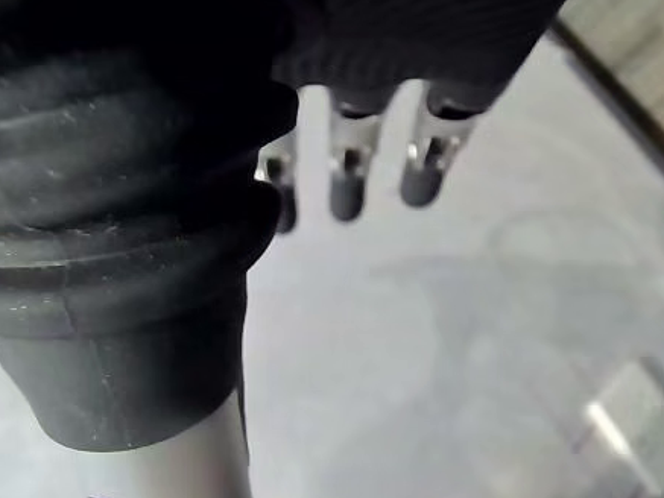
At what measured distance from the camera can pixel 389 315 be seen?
1.249ft

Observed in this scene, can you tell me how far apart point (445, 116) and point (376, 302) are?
240mm

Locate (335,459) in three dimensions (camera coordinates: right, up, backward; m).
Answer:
(0.002, -0.145, -0.316)

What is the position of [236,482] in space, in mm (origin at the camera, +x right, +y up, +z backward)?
(-19, -45, -88)

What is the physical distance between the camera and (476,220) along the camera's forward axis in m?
0.465

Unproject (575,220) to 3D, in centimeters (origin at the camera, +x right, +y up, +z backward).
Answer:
(27.0, 3.1, -52.7)

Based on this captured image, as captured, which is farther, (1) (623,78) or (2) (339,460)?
(1) (623,78)

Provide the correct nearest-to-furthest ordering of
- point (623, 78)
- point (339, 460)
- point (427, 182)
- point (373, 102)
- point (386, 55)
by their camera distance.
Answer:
point (386, 55) < point (373, 102) < point (427, 182) < point (339, 460) < point (623, 78)

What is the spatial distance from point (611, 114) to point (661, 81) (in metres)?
0.065

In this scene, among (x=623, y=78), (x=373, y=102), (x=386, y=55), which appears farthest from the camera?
(x=623, y=78)

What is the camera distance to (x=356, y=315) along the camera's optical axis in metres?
0.368

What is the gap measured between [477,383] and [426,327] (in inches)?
2.49

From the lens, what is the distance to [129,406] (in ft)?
0.214

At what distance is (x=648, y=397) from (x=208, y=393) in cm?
52.9

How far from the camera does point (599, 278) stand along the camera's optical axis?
1.658 feet

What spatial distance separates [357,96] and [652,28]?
632mm

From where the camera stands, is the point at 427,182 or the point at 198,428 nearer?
the point at 198,428

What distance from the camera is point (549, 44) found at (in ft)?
2.142

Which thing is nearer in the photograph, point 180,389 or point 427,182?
point 180,389

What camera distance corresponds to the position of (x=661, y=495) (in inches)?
16.81

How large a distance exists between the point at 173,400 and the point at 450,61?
0.076 m

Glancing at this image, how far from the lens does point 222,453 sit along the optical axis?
0.081 metres

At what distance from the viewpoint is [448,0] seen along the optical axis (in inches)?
2.77
